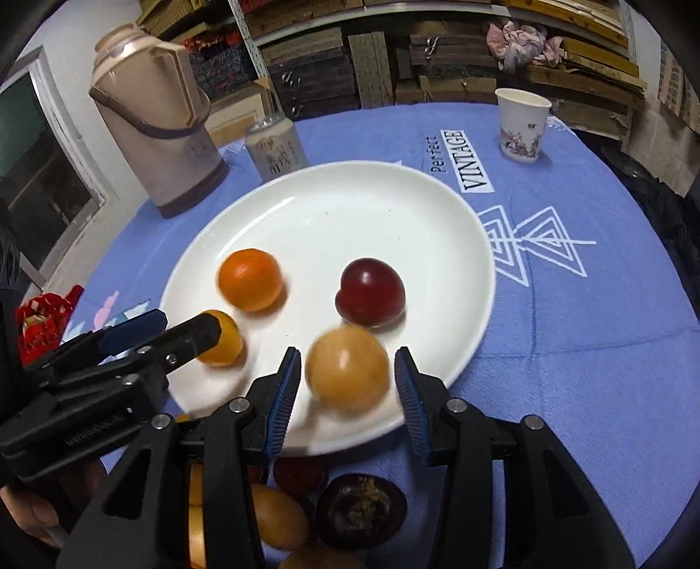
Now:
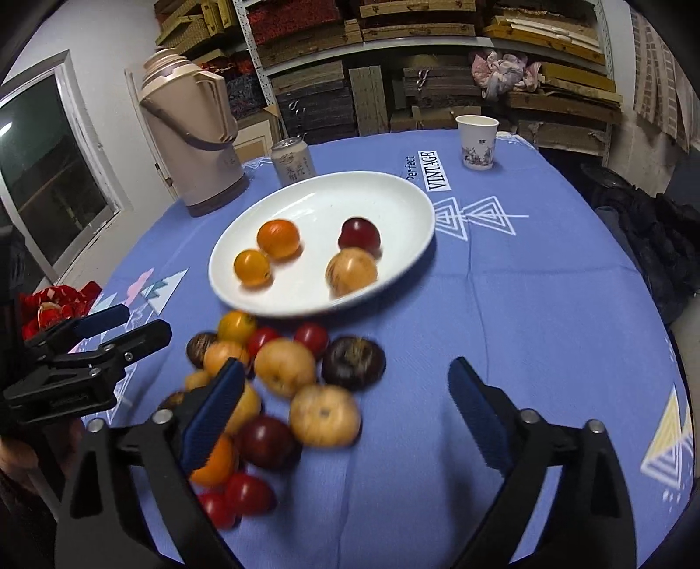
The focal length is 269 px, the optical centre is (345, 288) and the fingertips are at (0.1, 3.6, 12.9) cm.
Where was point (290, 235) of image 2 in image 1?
[265, 278]
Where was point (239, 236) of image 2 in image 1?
[204, 261]
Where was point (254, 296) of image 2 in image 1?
[222, 382]
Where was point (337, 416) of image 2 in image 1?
out of view
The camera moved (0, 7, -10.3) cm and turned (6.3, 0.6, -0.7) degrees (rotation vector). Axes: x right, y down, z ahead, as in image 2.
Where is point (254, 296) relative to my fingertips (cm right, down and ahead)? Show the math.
Same point in image 1: (222, 382)
Lens distortion: noticeable, but triangulation still works here
Without the rotation = (222, 382) rotated by (-6.3, -0.6, 0.7) degrees = (211, 416)
Disparity in y = 416 - 296 = 120 px
Pixels from centre = 416 - 288 = 128 px
Depth = (focal length * move down - pixels from centre * move ahead) / disparity = (269 * 7 - 128 * (-10.3)) / 120 = (1883 - (-1318.4)) / 120 = 3201.4 / 120 = 26.7 cm
Right of the camera ≈ -9.4 cm
Down from the camera ≈ 0.9 cm
From the fingertips = (right, down, depth) - fingertips = (-9.4, 0.9, 26.7) - (0.1, 3.6, 12.9) = (-9.5, -2.7, 13.8) cm
Between the fingers? no
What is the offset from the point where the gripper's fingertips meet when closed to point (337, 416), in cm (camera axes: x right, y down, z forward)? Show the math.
Same point in image 1: out of view, so can't triangulate
Depth by eye ≈ 14.9 cm
Right of the camera ≈ -0.5 cm
Down from the camera ≈ 7.7 cm
From the fingertips = (right, down, depth) - fingertips = (-0.5, 7.7, 14.9) - (0.1, 3.6, 12.9) = (-0.6, 4.1, 2.0) cm
Between the fingers? no
